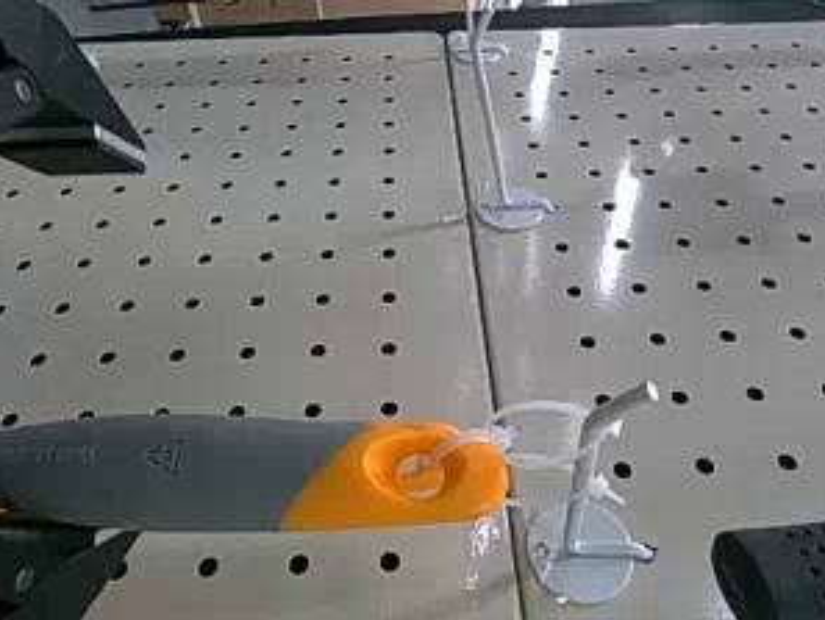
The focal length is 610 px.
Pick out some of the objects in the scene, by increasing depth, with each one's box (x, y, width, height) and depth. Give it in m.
1. white metal peg hook: [528, 381, 130, 222]; 0.189 m
2. white metal peg hook: [467, 0, 89, 231]; 0.298 m

